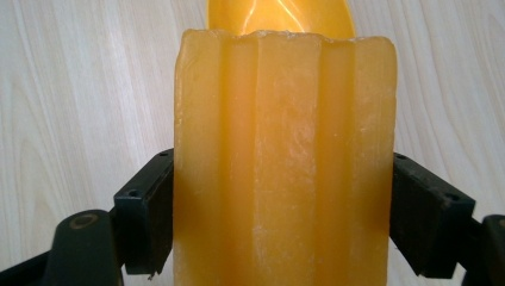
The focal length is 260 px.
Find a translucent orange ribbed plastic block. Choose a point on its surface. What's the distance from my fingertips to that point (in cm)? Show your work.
Where the fingertips would meet: at (272, 157), depth: about 11.2 cm
Translucent orange ribbed plastic block: at (285, 94), depth: about 7.3 cm
Ahead = object depth - fingertip depth = 7.3 - 11.2 = -3.9 cm
Right of the fingertips: about 0.1 cm
Down from the fingertips: about -2.0 cm
Distance = sqrt(ahead^2 + right^2 + down^2) = sqrt((-3.9)^2 + 0.1^2 + (-2.0)^2) = 4.4 cm
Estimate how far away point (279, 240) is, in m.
0.074
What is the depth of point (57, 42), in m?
0.184
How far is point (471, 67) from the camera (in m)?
0.193
